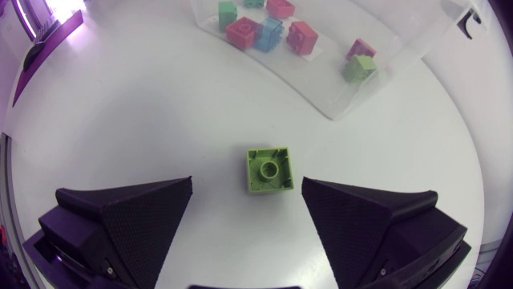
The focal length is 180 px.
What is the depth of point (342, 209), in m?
0.063
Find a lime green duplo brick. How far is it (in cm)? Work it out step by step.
Location: (268, 160)
Edge pixels: (267, 149), (271, 192)
Span in pixels = sqrt((271 - 267)^2 + (192 - 149)^2) = 43 px
Physical span: about 3.3 cm
Distance = focal length * physical span / span in pixels = 180 * 3.3 / 43 = 13.8 cm
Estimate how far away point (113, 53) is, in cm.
19.7
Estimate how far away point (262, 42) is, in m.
0.161
